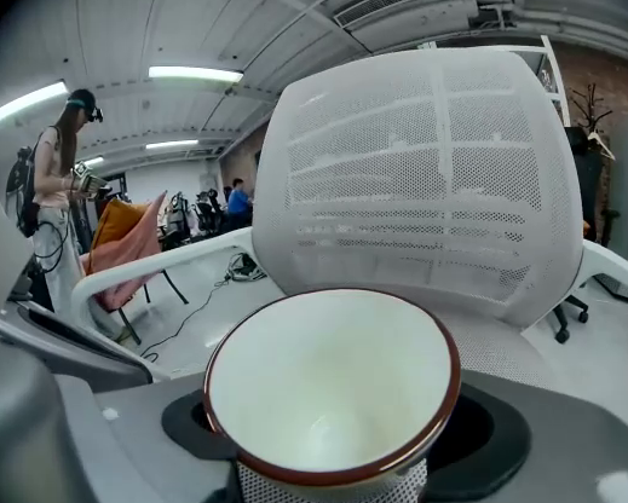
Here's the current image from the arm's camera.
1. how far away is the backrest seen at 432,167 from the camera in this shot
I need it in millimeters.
Roughly 185 mm.
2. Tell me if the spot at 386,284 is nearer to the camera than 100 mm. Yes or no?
No.
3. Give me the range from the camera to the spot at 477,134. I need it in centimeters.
Its depth is about 15.0 cm.
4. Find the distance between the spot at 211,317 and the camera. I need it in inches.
Estimated at 40.6 in.
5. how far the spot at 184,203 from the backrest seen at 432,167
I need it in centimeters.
Somewhere around 378.3 cm.
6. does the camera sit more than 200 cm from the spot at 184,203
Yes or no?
Yes.
